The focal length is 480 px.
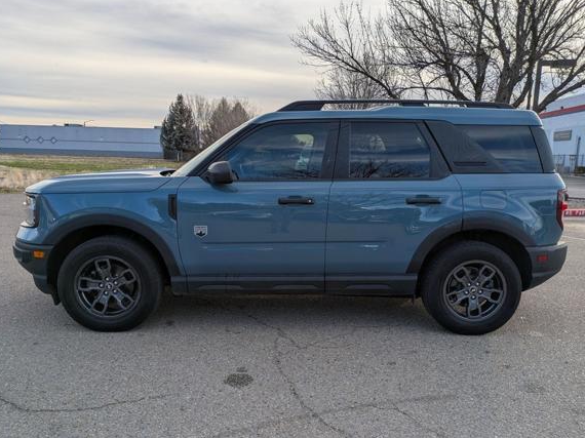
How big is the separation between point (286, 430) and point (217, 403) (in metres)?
0.53

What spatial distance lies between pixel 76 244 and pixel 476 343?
3.55 metres

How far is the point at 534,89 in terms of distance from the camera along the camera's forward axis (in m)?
14.6

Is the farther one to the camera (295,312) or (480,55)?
(480,55)

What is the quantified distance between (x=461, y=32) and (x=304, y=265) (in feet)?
35.6

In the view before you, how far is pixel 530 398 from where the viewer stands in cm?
310

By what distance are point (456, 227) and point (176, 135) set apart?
76.1 m

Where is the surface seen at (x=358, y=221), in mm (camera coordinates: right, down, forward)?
(551, 17, 3994)

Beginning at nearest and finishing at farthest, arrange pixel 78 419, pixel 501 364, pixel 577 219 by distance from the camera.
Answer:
pixel 78 419 < pixel 501 364 < pixel 577 219

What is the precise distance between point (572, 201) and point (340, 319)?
1377cm

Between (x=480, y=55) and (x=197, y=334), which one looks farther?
(x=480, y=55)

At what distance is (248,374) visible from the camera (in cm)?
340

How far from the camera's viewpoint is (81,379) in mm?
3343

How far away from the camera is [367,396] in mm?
3106

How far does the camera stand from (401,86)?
14.9 meters

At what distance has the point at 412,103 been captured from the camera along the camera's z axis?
175 inches

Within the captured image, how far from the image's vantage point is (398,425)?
110 inches

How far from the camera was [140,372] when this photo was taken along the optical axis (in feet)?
11.3

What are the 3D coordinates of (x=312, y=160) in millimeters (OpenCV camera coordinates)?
(172, -499, 4126)

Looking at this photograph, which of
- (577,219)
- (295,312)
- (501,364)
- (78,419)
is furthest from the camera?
(577,219)

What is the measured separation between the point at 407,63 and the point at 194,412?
1239 centimetres

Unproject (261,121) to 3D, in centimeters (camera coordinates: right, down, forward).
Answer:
(-27, -84, 418)

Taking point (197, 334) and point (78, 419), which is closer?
point (78, 419)
